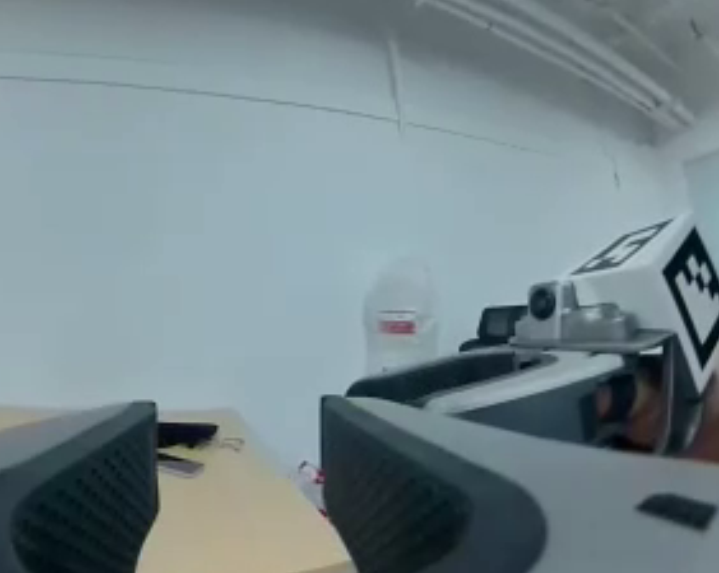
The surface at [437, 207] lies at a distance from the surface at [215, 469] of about 1.78 m.
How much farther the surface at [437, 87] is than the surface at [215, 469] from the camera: 1.36 m.
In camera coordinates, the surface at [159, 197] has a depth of 1.45 m.
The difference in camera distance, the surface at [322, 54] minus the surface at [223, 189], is 0.32 m.
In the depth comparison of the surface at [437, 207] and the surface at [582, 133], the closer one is the surface at [437, 207].
